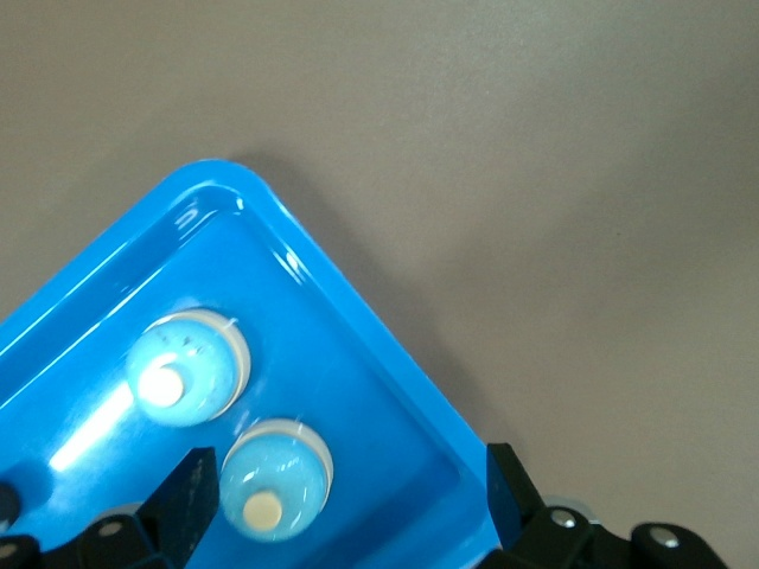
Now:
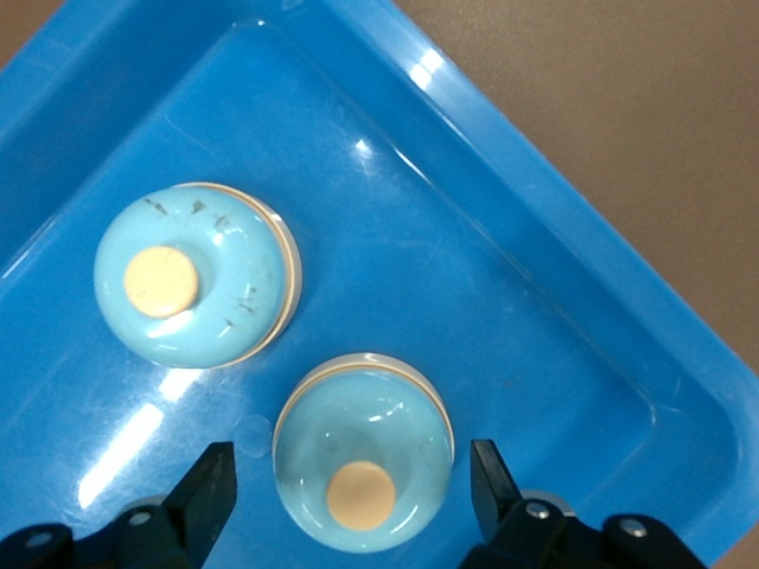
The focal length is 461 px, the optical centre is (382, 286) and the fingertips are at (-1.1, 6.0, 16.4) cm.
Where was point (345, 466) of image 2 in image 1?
[256, 493]
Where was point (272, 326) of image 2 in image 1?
[225, 404]
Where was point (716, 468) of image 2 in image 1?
[480, 515]
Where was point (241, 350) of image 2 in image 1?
[206, 417]
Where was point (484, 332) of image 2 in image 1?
[360, 414]
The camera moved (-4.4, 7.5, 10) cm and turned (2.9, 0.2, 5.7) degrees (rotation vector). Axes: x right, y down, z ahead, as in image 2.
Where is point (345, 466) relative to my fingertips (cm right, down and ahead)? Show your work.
Match in image 1: (256, 493)
Lens distortion: small
Corrected for the turn = (256, 493) rotated by (-2.9, -0.2, -5.7) degrees = (274, 534)
Disparity in x = 274 - 345 = -71 px
Pixels from centre = 274 - 382 = -108 px
Depth = (focal length · move right - pixels from centre · move ahead) / disparity = (461 · (-4.4) - (-108) · 10) / (-71) = (-2028.4 - (-1080)) / (-71) = -948.4 / (-71) = 13.4 cm
Right of the camera = (x - centre x) · depth / focal length = (345 - 382) · 13.4 / 461 = -1.1 cm
Down from the camera = (y - centre y) · depth / focal length = (466 - 286) · 13.4 / 461 = 5.2 cm
Offset = (right, down, depth) - fingertips = (-1.1, 5.2, 13.4) - (-1.1, 6.0, 16.4) = (0.0, -0.8, -3.0) cm
Between the fingers? maybe
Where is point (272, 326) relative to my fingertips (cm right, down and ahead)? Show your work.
Match in image 1: (225, 404)
Lens distortion: small
Corrected for the turn = (225, 404) rotated by (-2.9, -0.2, -5.7) degrees = (235, 445)
Disparity in y = 445 - 326 = 119 px
Pixels from centre = 445 - 286 = 159 px
Depth = (focal length · move down - pixels from centre · move ahead) / disparity = (461 · 7.5 - 159 · 10) / 119 = (3457.5 - 1590) / 119 = 1867.5 / 119 = 15.7 cm
Right of the camera = (x - centre x) · depth / focal length = (272 - 382) · 15.7 / 461 = -3.7 cm
Down from the camera = (y - centre y) · depth / focal length = (326 - 286) · 15.7 / 461 = 1.4 cm
Offset = (right, down, depth) - fingertips = (-3.7, 1.4, 15.7) - (-1.1, 6.0, 16.4) = (-2.6, -4.6, -0.7) cm
Between the fingers? no
